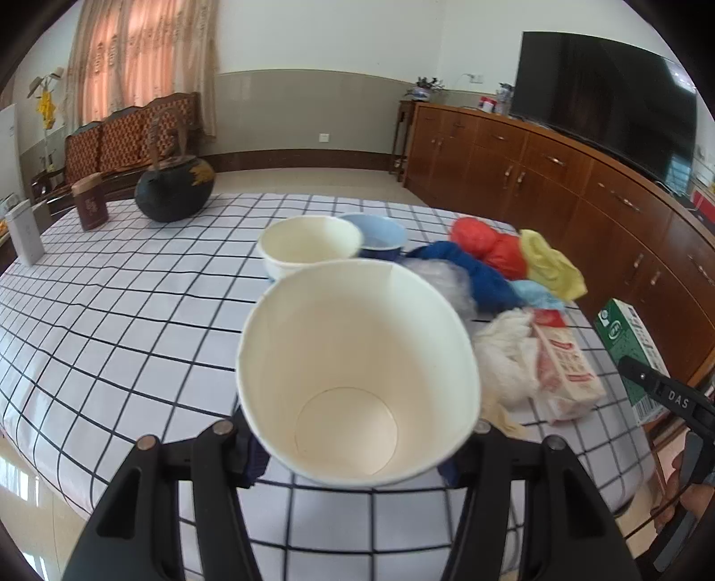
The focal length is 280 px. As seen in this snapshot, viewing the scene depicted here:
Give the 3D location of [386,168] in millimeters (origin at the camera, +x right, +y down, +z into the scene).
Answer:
(391, -1386, 2529)

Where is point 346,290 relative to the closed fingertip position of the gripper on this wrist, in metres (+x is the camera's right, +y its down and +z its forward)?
(0.000, -0.040, -0.035)

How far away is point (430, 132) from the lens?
1.627m

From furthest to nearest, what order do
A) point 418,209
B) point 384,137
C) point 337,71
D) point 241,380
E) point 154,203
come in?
1. point 384,137
2. point 337,71
3. point 418,209
4. point 154,203
5. point 241,380

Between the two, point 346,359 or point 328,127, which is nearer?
point 346,359

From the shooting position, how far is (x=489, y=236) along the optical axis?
0.281m

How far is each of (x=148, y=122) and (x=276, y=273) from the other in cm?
261.7

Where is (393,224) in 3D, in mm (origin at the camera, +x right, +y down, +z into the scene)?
(49, -88, 287)

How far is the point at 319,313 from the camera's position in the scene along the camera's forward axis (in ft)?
0.317

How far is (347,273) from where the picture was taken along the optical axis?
3.68 inches

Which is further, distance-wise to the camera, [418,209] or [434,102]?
[434,102]

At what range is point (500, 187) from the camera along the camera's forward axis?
113.6cm

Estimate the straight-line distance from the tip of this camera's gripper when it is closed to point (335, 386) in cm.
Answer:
0.9

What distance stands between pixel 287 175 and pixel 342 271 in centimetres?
237.1

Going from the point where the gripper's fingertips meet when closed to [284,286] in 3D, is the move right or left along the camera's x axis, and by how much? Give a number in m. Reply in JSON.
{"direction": "left", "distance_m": 0.020}

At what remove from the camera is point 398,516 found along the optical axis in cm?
11.9

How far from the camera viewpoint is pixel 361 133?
2.231 meters

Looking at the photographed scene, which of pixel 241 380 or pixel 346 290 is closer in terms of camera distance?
pixel 241 380

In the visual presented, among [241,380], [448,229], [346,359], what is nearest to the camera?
[241,380]

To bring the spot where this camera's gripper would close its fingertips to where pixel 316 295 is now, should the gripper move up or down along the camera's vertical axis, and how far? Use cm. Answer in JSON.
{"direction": "up", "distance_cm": 3.8}

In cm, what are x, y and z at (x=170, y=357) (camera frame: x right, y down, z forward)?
(-14.4, 4.3, 18.6)

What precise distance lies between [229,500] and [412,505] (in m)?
0.125

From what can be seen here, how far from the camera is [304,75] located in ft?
5.715

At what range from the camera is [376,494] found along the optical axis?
0.130 m

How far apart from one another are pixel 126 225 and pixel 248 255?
0.300 m

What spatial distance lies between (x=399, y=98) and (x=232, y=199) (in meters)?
2.465

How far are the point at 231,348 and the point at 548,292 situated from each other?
321mm
